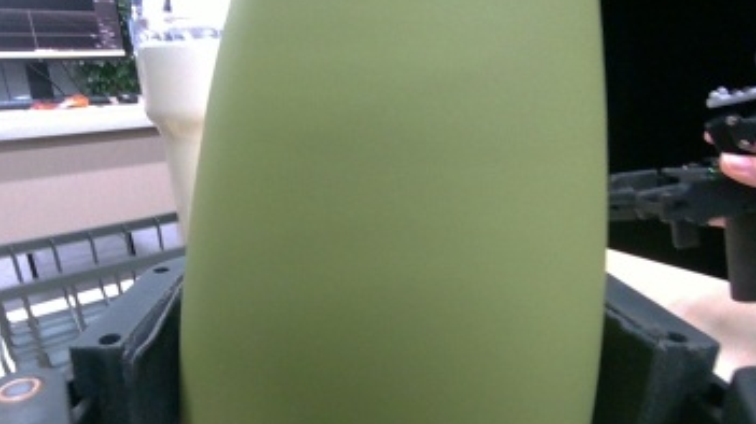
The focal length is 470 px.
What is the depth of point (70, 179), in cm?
145.8
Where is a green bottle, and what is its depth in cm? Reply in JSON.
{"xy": [393, 295], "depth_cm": 5.6}
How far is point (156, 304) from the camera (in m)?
0.080
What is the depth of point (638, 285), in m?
0.493
